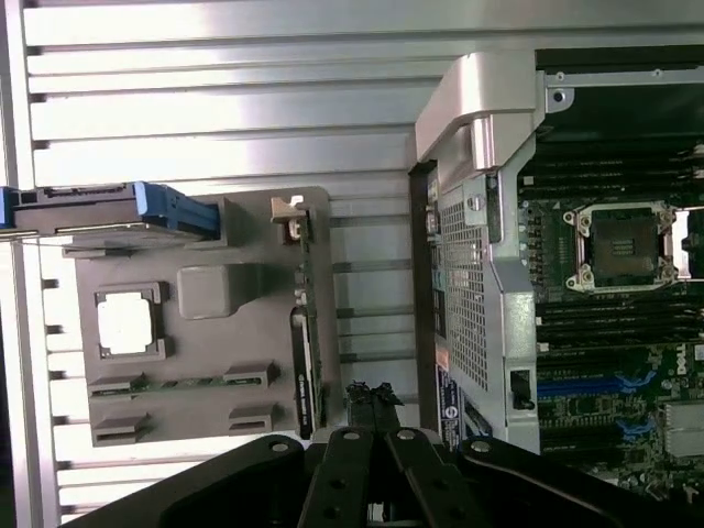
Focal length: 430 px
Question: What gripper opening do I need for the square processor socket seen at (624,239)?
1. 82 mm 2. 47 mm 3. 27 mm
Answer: 1

